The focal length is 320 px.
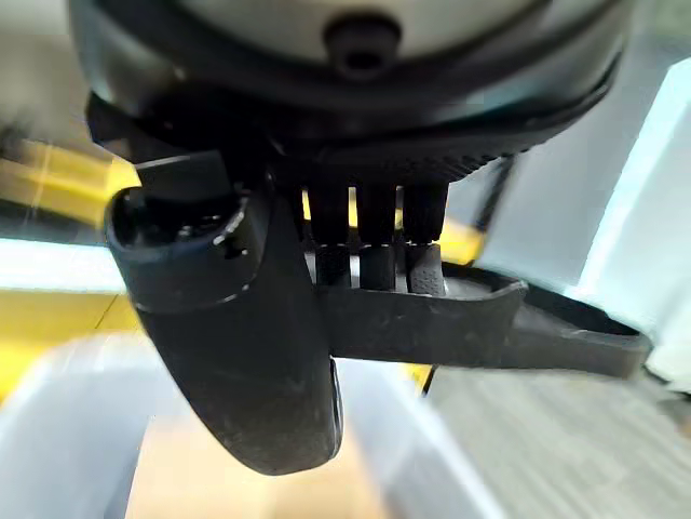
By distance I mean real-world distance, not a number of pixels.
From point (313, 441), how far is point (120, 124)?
0.095 m

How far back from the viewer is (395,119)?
0.063 m

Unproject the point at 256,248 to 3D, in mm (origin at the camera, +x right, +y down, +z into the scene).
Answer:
(-20, -5, 72)

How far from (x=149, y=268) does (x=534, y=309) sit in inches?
5.41

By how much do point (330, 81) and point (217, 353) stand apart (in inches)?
2.53

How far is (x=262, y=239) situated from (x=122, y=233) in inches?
1.13

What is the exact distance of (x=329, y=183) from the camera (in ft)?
0.287

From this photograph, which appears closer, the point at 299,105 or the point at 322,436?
the point at 299,105

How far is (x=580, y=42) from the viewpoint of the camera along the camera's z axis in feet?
0.169

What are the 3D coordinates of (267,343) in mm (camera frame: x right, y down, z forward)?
(-20, 18, 81)

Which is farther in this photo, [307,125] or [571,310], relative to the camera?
[571,310]

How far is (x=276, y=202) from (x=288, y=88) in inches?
1.00

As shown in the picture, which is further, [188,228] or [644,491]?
[644,491]

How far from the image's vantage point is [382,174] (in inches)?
3.21

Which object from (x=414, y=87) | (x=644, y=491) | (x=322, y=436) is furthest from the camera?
(x=644, y=491)

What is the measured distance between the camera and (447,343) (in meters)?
0.114

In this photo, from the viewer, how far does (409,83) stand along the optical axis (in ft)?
0.188

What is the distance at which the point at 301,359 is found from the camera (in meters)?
0.089

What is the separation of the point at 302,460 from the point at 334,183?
8.4 centimetres

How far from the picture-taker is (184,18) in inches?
1.94

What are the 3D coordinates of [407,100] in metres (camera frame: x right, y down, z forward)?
(0.011, -0.031, 0.060)

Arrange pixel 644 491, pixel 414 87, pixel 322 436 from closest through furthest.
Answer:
pixel 414 87, pixel 322 436, pixel 644 491

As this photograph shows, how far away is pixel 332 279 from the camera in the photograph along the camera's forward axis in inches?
4.55
